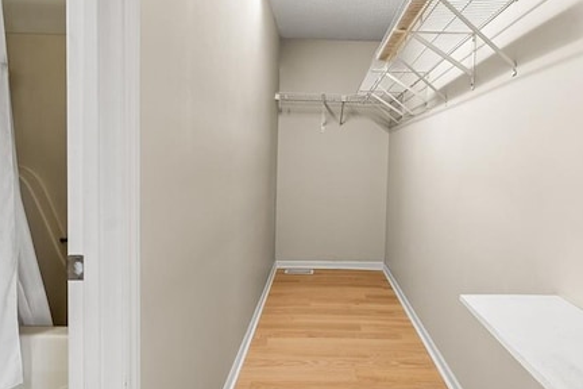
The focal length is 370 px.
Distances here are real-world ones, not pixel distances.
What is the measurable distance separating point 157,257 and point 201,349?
662 millimetres

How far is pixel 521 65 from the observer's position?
131 centimetres

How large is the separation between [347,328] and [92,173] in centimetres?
236

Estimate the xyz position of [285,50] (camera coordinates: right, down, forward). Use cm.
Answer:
(-5, -162, 407)

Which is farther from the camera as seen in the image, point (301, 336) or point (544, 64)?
point (301, 336)

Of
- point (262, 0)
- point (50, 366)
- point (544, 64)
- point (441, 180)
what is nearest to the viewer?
point (544, 64)

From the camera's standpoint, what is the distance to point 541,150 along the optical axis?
1192mm

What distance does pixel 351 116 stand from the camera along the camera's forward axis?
4.14 m

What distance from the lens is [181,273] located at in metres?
1.32

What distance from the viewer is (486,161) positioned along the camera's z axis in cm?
162

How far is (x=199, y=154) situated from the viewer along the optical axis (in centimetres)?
145

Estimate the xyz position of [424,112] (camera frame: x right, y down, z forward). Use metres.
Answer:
(1.00, -0.62, 2.67)

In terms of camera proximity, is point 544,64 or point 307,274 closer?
point 544,64

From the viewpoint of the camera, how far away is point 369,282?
3862mm

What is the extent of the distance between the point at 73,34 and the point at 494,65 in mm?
1560

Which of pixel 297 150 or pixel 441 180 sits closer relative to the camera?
pixel 441 180

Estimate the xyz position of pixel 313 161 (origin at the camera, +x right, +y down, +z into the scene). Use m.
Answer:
(0.27, -0.39, 4.21)

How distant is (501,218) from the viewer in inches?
58.2

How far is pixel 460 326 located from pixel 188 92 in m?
1.73

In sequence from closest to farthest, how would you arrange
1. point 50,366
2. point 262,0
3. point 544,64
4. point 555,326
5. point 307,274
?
point 555,326
point 544,64
point 50,366
point 262,0
point 307,274

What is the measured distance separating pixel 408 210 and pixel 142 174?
258 cm

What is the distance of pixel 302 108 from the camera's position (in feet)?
13.6

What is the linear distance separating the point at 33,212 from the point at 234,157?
1100 millimetres
